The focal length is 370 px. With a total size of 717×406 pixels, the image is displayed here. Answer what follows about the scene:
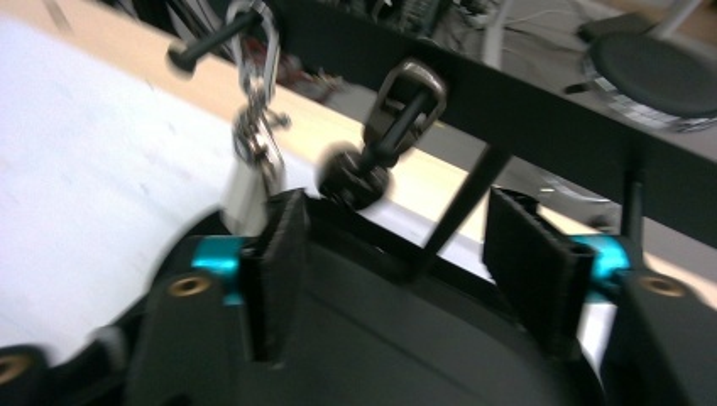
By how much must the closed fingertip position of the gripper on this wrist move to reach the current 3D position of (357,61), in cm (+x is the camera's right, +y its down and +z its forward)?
(-0.9, -5.5, 1.4)

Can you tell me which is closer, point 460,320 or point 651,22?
point 460,320

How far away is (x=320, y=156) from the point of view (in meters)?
0.336

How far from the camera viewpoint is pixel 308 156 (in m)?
0.334

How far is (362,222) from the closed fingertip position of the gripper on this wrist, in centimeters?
15.4

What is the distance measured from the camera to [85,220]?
26.9 centimetres

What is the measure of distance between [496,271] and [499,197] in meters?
0.023

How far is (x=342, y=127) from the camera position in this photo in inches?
14.47

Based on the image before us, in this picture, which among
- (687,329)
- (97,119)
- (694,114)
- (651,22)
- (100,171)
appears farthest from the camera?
(651,22)

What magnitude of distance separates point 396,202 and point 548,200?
0.964 meters

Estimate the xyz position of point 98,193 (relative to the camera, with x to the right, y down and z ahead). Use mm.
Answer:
(-200, -7, 282)

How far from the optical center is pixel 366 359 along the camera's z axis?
0.784 feet

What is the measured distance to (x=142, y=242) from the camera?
0.868ft

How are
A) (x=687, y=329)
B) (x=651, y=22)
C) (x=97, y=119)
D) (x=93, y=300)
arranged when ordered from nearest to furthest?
(x=687, y=329), (x=93, y=300), (x=97, y=119), (x=651, y=22)

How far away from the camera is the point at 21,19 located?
0.383 metres

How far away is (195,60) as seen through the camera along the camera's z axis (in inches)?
4.26

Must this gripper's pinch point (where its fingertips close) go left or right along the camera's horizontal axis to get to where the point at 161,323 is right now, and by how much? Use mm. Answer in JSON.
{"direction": "left", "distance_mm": 39}

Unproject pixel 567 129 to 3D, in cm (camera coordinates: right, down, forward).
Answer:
(6.2, -2.2, 10.8)

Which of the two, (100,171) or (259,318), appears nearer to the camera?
(259,318)

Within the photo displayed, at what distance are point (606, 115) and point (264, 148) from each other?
119 millimetres

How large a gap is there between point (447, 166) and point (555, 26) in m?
1.765

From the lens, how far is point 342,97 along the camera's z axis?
1.280 metres

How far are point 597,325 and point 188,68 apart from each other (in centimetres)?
31.0

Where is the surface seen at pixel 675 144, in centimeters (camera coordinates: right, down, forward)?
(8.5, -1.5, 9.7)

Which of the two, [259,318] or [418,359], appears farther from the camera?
[418,359]

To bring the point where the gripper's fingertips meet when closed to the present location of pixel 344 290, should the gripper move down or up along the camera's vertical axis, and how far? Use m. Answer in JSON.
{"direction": "down", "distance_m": 0.056}

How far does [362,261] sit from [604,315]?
0.617 ft
